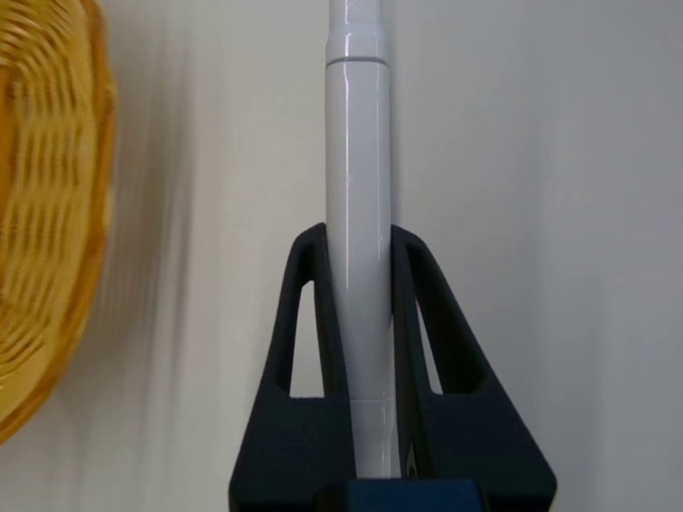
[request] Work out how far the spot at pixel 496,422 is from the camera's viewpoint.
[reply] Approximately 0.08 meters.
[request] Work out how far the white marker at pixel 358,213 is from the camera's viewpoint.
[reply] Approximately 0.12 meters.
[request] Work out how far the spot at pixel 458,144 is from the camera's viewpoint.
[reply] Approximately 0.16 meters.
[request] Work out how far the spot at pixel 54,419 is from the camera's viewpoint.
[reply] Approximately 0.16 meters.
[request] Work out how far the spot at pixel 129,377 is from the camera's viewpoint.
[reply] Approximately 0.16 meters.
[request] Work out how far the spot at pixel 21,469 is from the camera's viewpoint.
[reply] Approximately 0.16 meters.
